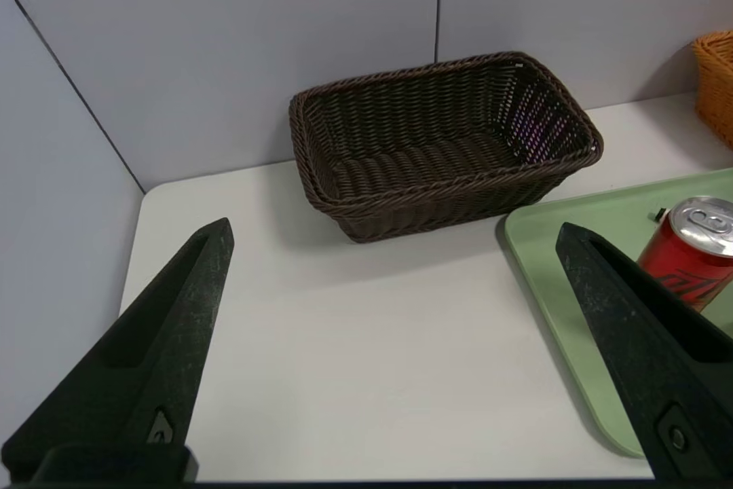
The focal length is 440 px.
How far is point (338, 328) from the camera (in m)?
0.434
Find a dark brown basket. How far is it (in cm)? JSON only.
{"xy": [436, 145], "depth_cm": 57.7}
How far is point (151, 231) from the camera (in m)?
0.541
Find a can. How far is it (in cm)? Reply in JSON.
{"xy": [704, 243], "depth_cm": 28.1}
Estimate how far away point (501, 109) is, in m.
0.557
